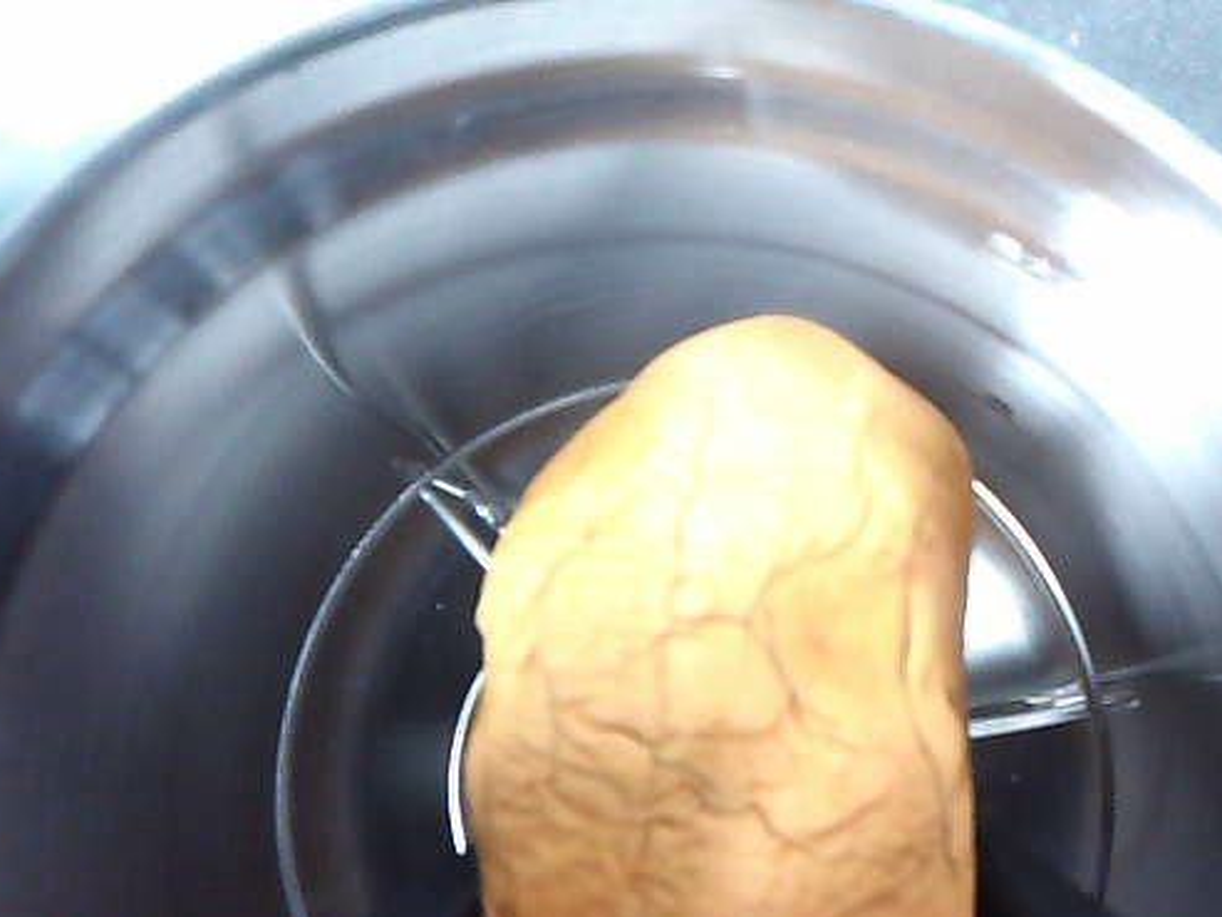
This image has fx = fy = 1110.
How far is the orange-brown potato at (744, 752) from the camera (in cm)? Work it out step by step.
Real size ~ 4.5 cm
Edges: (467, 752), (967, 752)
Size in pixels = 967 - 467 = 500 px
Distance from the camera = focal length * real size / size in pixels = 1110 * 4.5 / 500 = 10.0 cm
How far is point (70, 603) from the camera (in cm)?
13.0
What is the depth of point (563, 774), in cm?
9.4
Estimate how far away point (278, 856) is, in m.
0.15
